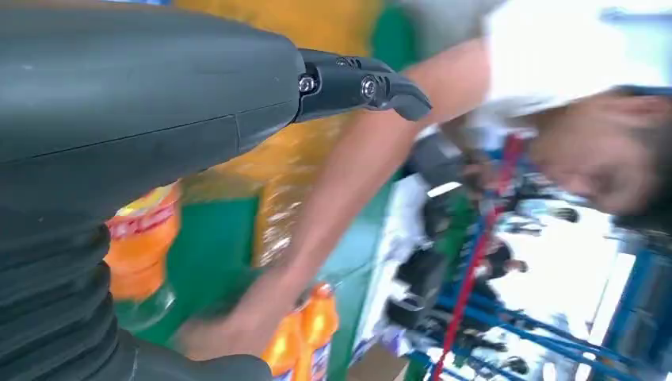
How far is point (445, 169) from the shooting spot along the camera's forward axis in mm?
930

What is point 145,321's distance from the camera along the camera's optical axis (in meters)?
0.35

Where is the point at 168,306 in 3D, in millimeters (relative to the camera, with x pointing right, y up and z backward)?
(-187, -124, -366)

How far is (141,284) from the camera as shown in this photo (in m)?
0.28

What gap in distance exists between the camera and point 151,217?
25.2 centimetres

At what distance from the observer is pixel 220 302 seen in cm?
43.9

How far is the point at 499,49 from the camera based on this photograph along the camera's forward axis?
456mm

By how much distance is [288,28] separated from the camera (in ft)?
1.33

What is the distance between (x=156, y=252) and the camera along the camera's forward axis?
268 millimetres

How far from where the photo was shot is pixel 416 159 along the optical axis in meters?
0.87
